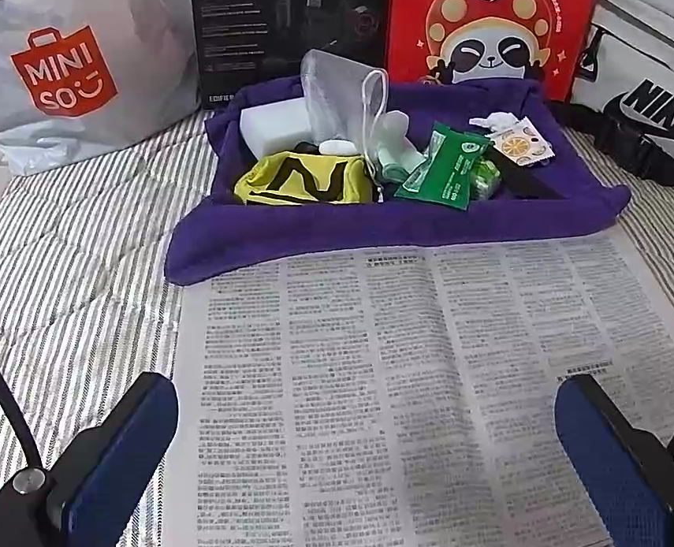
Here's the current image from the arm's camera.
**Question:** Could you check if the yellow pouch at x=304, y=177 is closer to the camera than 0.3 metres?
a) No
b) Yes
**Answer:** a) No

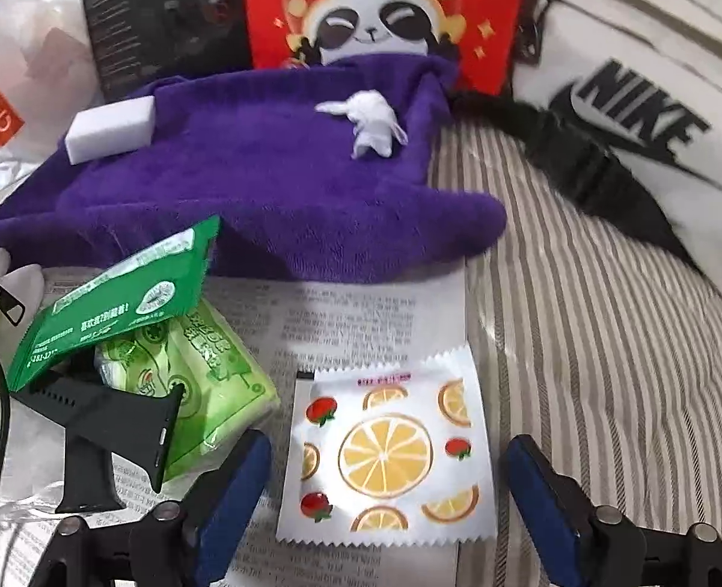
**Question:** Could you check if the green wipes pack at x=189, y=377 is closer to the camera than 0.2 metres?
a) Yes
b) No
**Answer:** a) Yes

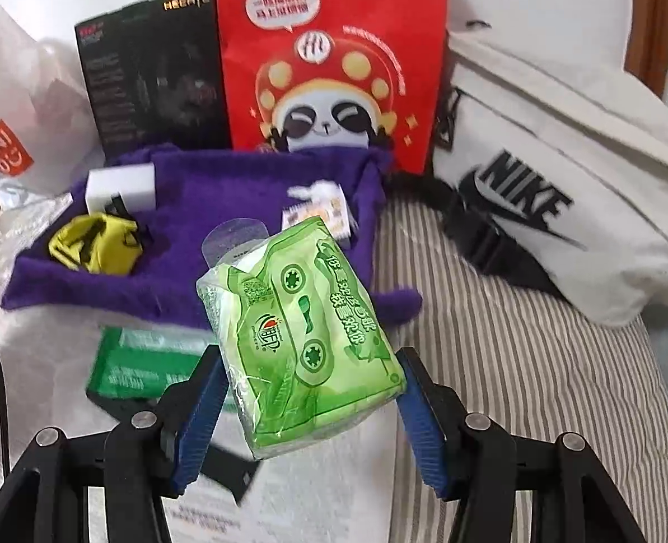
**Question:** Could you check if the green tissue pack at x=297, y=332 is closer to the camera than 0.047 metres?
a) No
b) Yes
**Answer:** a) No

